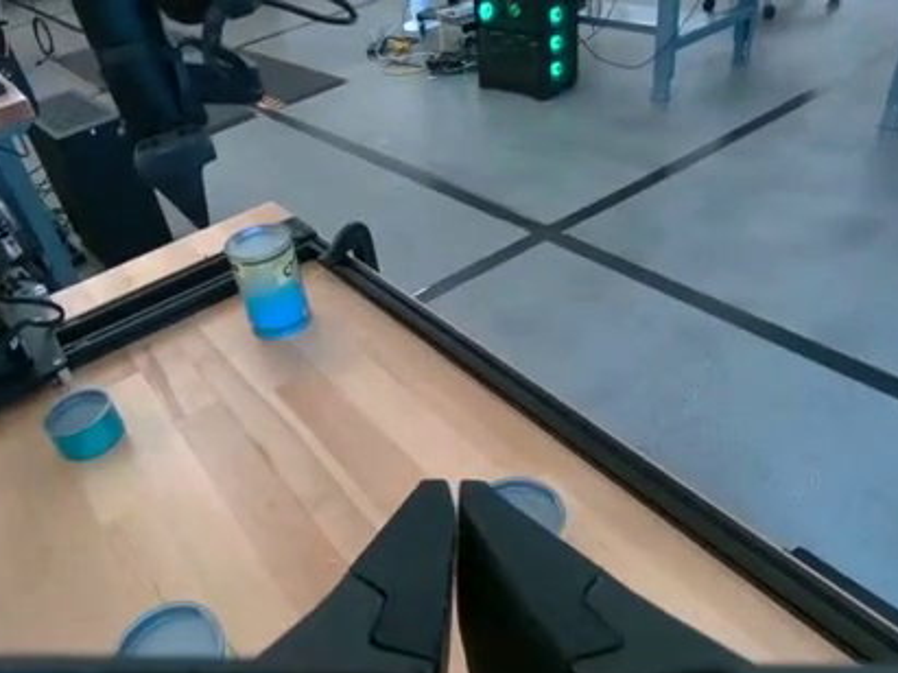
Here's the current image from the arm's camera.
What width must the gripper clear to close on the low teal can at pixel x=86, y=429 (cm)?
6.0
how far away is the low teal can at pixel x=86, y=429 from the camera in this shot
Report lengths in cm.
62.8
